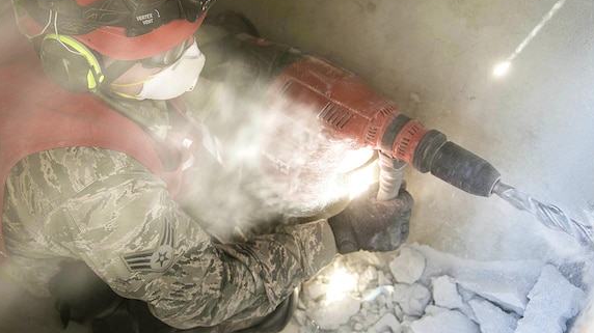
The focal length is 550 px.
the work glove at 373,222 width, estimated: 0.10 m.
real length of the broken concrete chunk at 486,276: 0.20 m.
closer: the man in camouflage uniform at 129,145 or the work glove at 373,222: The man in camouflage uniform.
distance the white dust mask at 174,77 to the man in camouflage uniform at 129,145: 0.13 m.
